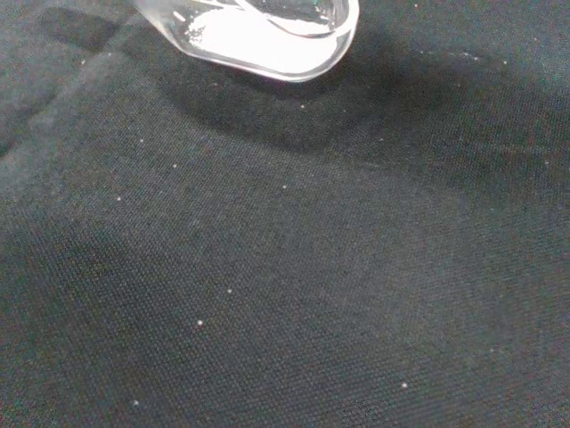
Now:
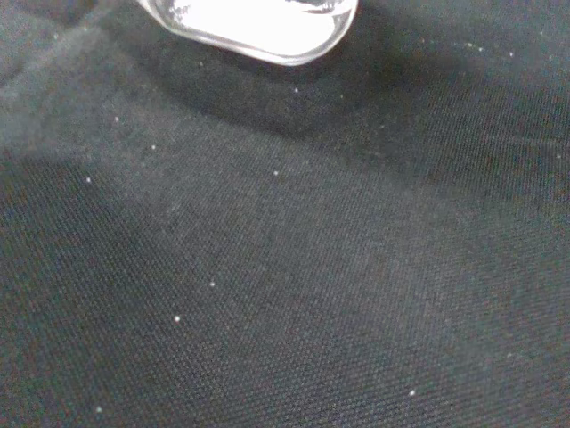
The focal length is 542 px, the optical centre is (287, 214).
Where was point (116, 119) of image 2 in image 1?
[141, 140]
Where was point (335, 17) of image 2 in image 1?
[338, 37]
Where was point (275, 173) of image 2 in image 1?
[284, 187]
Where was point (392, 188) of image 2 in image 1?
[390, 198]
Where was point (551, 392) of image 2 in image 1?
[529, 383]
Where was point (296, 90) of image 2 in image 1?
[302, 106]
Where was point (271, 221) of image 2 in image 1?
[280, 232]
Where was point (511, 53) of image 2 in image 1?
[505, 62]
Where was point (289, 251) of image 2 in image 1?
[296, 259]
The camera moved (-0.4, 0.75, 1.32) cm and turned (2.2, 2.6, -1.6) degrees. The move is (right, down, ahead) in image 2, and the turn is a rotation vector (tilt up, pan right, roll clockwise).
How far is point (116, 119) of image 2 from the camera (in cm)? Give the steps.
Same point in image 1: (141, 140)
Lens distortion: small
Without the rotation = (141, 140) rotated by (-2.2, -2.6, 1.6) degrees = (117, 156)
Shift in y = 156 - 119 = 37 px
Pixels from centre = 156 - 214 = -58 px
Depth = (focal length * move down - pixels from centre * move ahead) / shift = (542 * 0.75 - (-58) * 1.32) / 37 = (406.5 - (-76.56)) / 37 = 483.06 / 37 = 13.1 cm
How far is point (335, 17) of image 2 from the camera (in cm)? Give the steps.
Same point in image 1: (338, 37)
Lens distortion: small
Without the rotation = (338, 37) rotated by (-2.2, -2.6, 1.6) degrees = (317, 61)
Shift in y = 61 - 17 = 44 px
Pixels from centre = 61 - 214 = -153 px
Depth = (focal length * move down - pixels from centre * move ahead) / shift = (542 * 0.75 - (-153) * 1.32) / 44 = (406.5 - (-201.96)) / 44 = 608.46 / 44 = 13.8 cm
